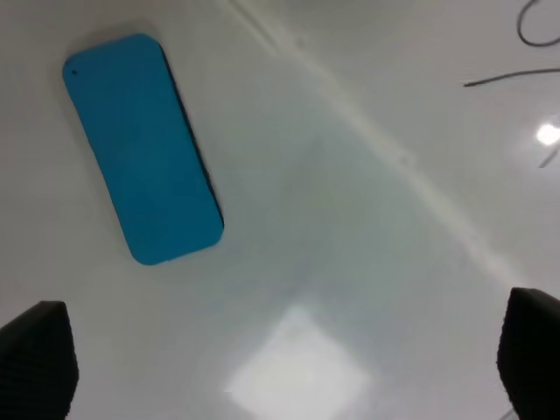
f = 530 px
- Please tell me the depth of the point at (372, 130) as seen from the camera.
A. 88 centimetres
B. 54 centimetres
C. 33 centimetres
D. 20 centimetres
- C. 33 centimetres
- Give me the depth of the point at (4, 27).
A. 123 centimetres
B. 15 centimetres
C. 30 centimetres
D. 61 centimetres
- C. 30 centimetres
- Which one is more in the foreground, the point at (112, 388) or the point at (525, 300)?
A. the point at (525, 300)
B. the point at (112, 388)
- A. the point at (525, 300)
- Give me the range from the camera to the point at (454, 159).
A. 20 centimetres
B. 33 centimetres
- B. 33 centimetres
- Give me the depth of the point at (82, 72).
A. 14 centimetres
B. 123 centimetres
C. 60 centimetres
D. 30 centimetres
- D. 30 centimetres
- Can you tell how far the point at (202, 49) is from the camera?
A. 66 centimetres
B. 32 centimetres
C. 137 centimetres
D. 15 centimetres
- B. 32 centimetres
